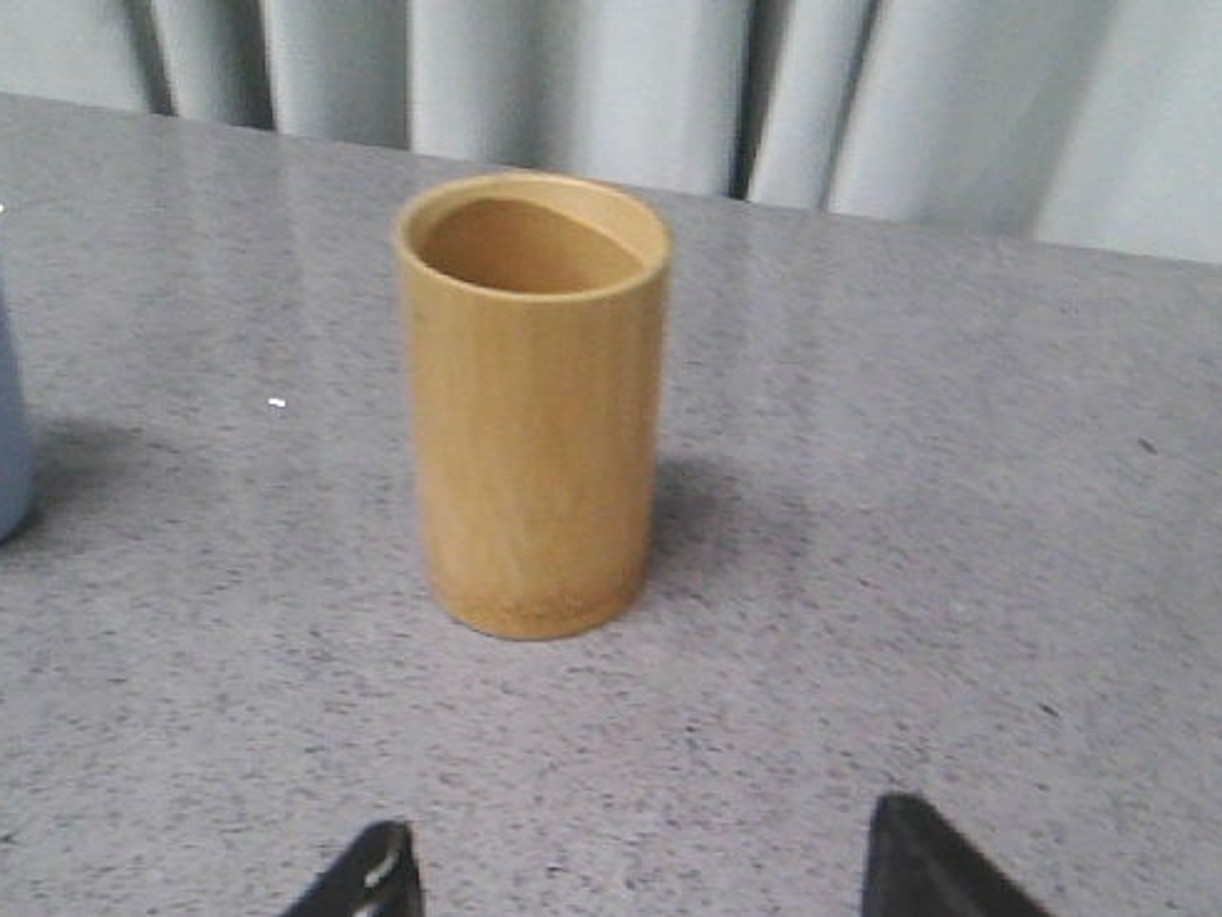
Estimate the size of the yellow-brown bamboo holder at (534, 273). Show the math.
Real size ≈ 14.7 cm
Edge pixels: (534, 174), (534, 638)
Apparent size = 638 − 174 = 464 px
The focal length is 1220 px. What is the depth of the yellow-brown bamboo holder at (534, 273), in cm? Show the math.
Distance = focal length × real size / apparent size = 1220 × 14.7 / 464 = 38.7 cm
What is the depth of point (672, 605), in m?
0.42
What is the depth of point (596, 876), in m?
0.34
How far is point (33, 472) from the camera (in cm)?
43.9
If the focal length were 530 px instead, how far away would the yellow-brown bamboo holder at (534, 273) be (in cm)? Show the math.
Distance = focal length × real size / apparent size = 530 × 14.7 / 464 = 16.8 cm
